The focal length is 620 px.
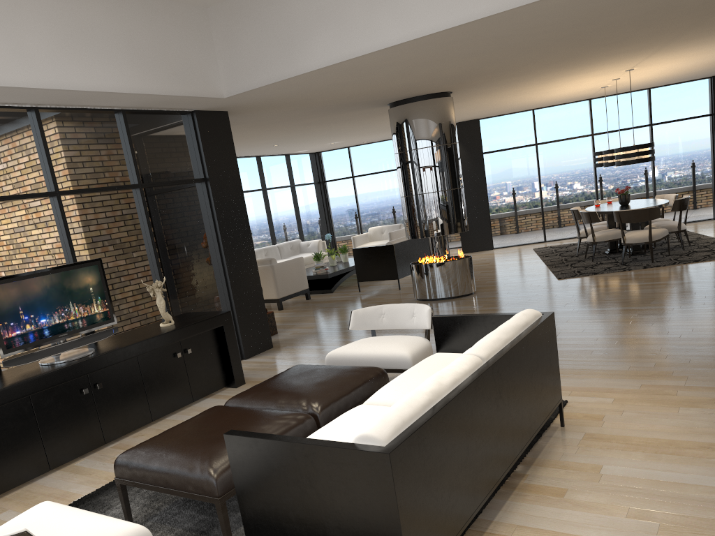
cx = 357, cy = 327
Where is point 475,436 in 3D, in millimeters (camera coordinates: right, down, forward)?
(526, 487, 2738)

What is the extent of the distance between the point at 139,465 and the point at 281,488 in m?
1.18

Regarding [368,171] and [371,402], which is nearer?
[371,402]

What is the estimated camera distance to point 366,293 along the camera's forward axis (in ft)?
33.7

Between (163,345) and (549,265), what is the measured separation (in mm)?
6838

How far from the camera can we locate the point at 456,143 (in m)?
8.25

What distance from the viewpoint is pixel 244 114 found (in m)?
7.23

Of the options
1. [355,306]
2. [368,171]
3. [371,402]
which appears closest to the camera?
[371,402]

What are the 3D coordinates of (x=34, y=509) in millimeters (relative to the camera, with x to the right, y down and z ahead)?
(-1501, 847, 2866)

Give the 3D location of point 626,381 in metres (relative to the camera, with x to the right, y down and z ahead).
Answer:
(1.96, 0.40, 4.50)

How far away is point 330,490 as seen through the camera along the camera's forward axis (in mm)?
2320

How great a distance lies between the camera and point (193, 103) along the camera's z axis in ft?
19.9

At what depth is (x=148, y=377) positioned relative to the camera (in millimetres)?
5201

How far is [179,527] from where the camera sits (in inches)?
133

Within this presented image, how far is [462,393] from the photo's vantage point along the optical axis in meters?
2.63

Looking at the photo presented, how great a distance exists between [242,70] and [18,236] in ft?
8.26

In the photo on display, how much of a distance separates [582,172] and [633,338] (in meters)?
8.22

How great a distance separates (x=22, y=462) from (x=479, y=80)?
21.0 ft

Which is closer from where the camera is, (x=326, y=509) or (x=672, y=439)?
(x=326, y=509)

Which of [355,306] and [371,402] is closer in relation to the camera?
[371,402]

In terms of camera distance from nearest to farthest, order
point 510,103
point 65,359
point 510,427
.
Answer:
point 510,427 < point 65,359 < point 510,103

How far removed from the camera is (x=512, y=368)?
3141 mm

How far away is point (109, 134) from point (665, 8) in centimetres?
501
